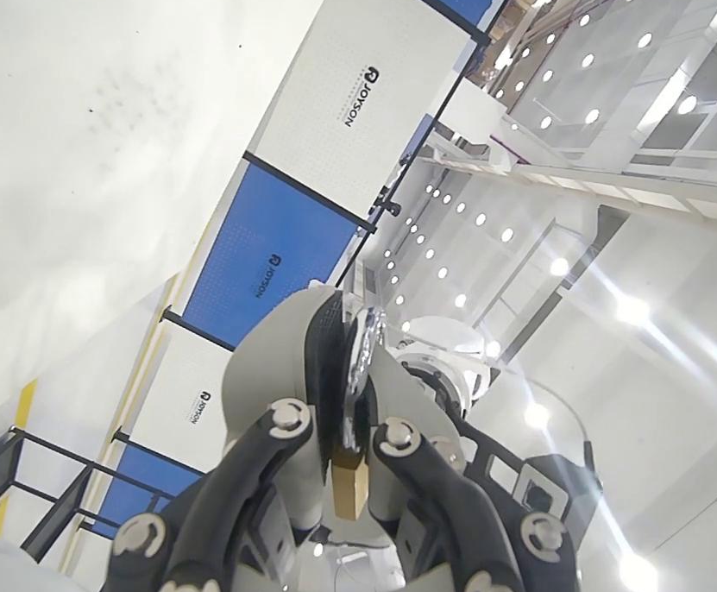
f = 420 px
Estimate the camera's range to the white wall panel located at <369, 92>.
2.97 meters
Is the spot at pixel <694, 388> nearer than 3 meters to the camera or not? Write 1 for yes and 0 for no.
0
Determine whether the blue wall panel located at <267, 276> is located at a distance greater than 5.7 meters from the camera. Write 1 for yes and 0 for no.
0
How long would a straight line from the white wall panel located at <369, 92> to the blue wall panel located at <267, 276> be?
1.63 meters
